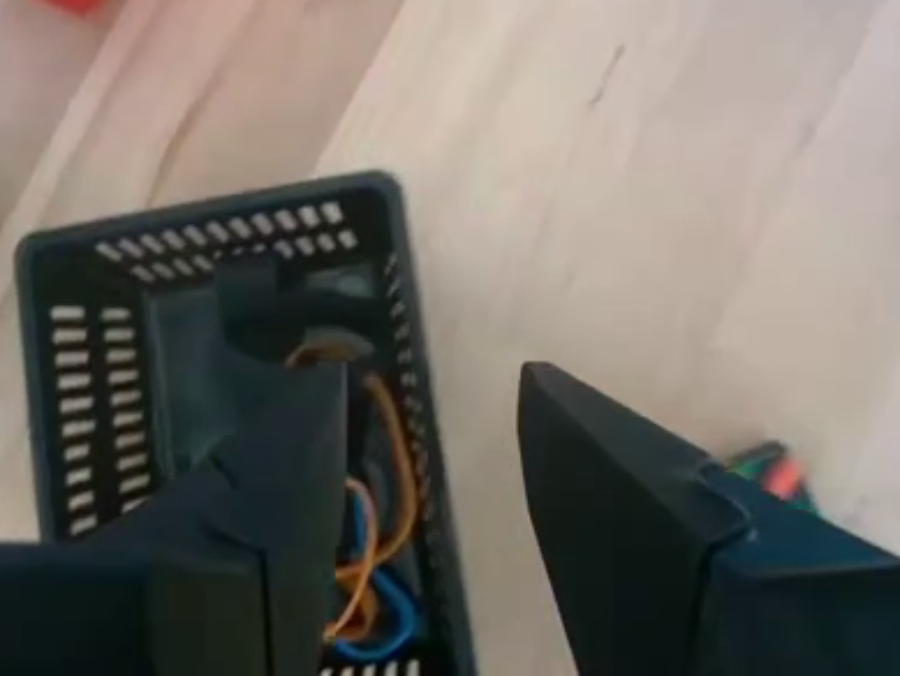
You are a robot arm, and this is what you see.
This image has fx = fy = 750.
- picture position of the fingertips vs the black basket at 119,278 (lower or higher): Lower
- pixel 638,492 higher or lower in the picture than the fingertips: Lower
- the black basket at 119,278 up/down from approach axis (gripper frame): 3 cm down
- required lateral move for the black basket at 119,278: Left
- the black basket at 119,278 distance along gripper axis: 13 cm
